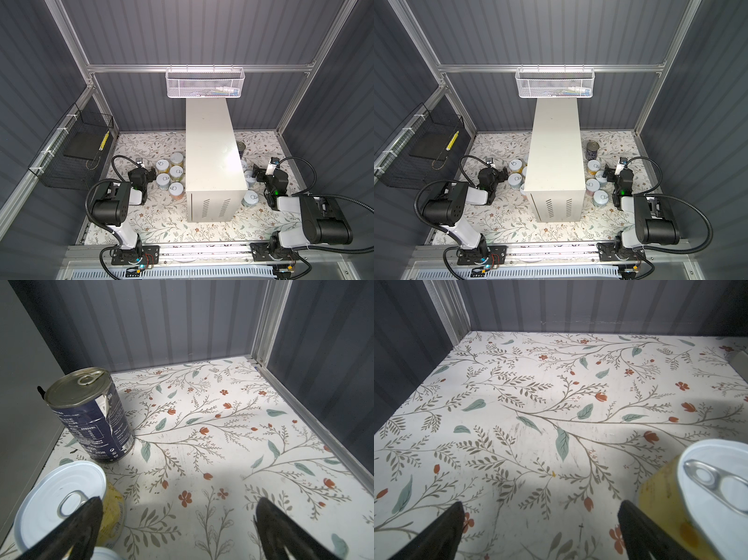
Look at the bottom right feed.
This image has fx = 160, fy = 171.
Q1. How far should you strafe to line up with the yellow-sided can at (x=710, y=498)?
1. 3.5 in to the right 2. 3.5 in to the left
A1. 1.

